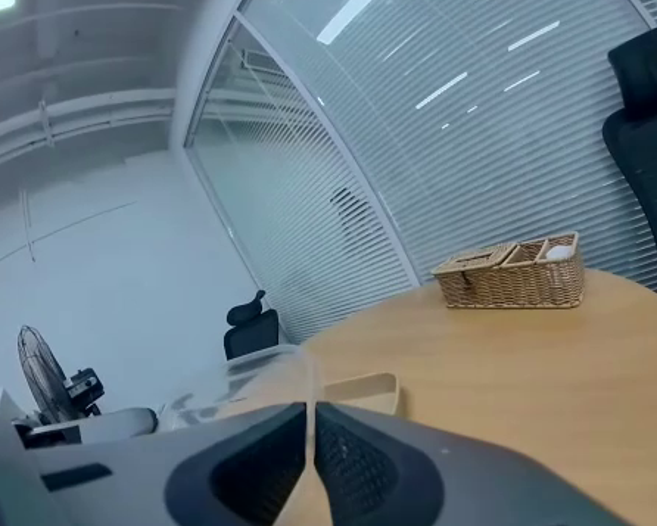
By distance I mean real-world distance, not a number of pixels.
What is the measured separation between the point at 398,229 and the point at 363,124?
16.43 inches

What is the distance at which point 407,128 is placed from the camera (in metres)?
0.703

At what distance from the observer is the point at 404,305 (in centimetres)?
72.8

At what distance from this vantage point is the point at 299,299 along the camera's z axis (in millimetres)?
1402

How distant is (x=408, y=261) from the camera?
33.50 inches

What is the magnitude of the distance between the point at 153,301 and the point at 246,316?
72.6cm

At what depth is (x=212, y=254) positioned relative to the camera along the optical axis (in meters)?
1.630

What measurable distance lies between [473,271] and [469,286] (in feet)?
0.135

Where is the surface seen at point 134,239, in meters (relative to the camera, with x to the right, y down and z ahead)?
(-1.456, -0.220, 1.349)

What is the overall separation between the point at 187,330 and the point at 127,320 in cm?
44.7

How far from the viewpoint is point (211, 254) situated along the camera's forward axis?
162.6 cm

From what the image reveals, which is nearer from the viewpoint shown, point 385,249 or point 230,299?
point 385,249

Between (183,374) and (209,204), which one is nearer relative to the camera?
(183,374)

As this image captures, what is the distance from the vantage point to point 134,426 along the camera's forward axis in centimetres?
10.8

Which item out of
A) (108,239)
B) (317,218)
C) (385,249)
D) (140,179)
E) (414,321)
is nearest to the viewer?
(414,321)

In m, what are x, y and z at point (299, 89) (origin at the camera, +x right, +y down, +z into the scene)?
(-0.109, -0.761, 0.854)

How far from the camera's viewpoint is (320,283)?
4.017 feet

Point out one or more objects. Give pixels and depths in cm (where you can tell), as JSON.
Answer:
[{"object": "fan", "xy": [49, 361]}, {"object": "lid", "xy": [255, 367]}, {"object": "container", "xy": [360, 394], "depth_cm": 36.2}]
